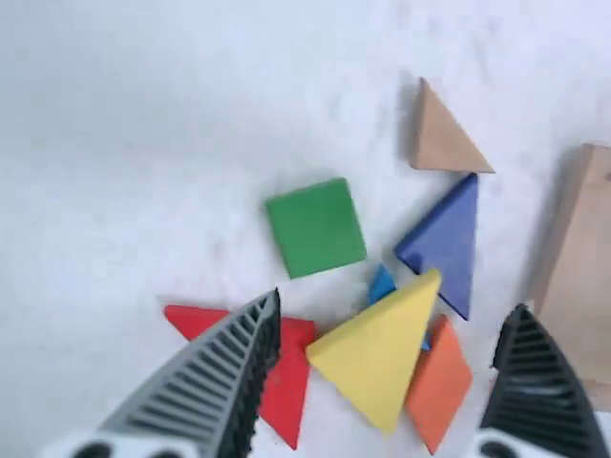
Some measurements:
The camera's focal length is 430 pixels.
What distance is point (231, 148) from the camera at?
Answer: ~0.174 meters
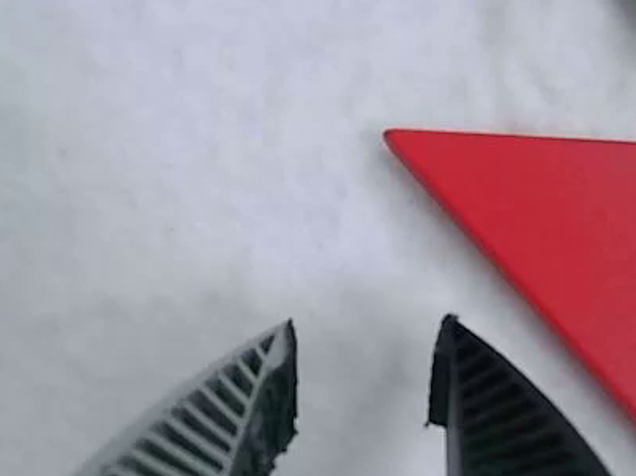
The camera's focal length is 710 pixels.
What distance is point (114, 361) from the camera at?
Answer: ~0.143 meters
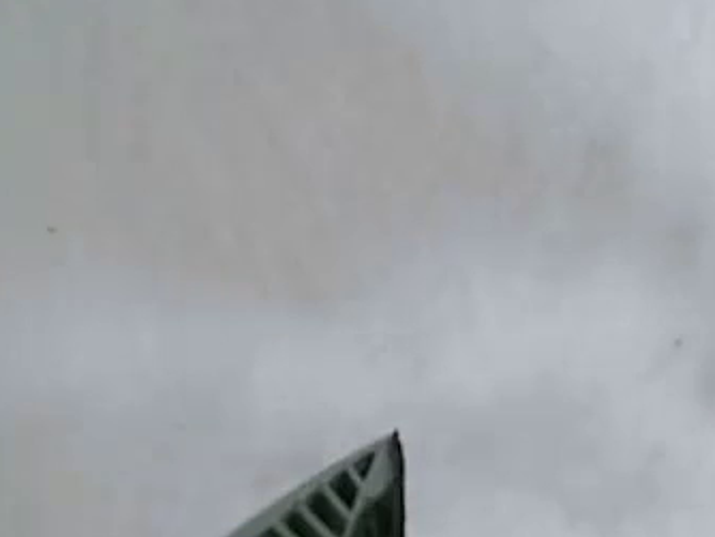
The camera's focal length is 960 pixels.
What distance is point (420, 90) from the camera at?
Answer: ~0.139 meters
